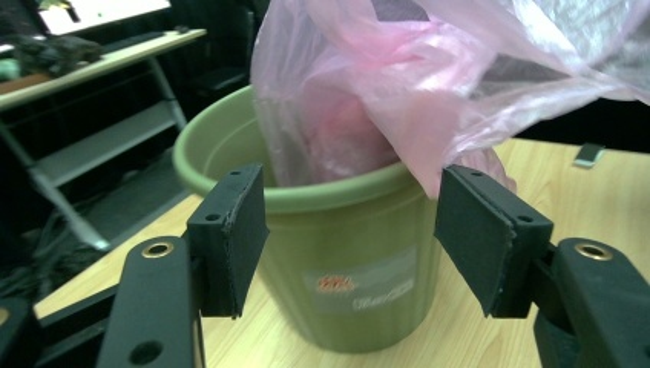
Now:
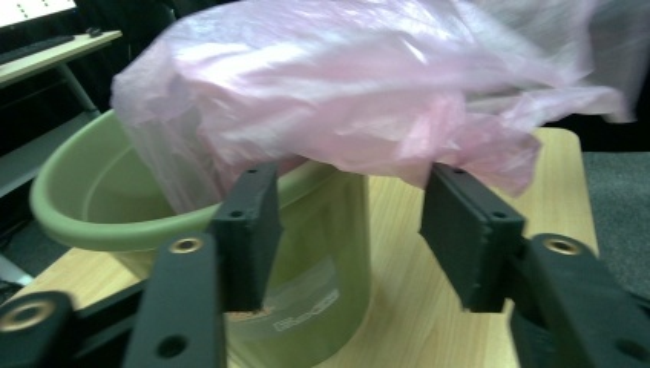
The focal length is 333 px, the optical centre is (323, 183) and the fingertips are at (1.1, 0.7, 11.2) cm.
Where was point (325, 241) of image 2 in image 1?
[415, 229]
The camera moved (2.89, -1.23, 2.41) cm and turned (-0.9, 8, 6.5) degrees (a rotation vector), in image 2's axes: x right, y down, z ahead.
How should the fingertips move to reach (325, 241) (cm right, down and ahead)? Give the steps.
In image 1: (415, 229)
Lens distortion: small
Corrected for the turn = (415, 229) rotated by (0.9, -8, -6.5) degrees = (371, 215)
Shift in x = 371 - 325 = 46 px
Pixels from centre = 371 - 323 = 48 px
Depth = (focal length * move right - pixels from centre * move ahead) / shift = (333 * 2.89 - 48 * 2.41) / 46 = (962.37 - 115.68) / 46 = 846.69 / 46 = 18.4 cm
Right of the camera = (x - centre x) * depth / focal length = (325 - 323) * 18.4 / 333 = 0.1 cm
Down from the camera = (y - centre y) * depth / focal length = (241 - 183) * 18.4 / 333 = 3.2 cm
From the fingertips = (right, down, depth) - fingertips = (0.1, 3.2, 18.4) - (1.1, 0.7, 11.2) = (-1.0, 2.5, 7.2) cm
Between the fingers? no
